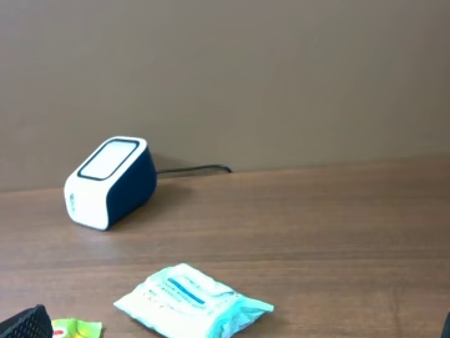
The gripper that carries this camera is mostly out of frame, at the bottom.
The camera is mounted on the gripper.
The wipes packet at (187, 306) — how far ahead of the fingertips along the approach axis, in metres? Approximately 0.197 m
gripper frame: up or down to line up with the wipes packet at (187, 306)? Down
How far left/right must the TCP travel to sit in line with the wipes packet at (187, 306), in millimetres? Left: 51 mm
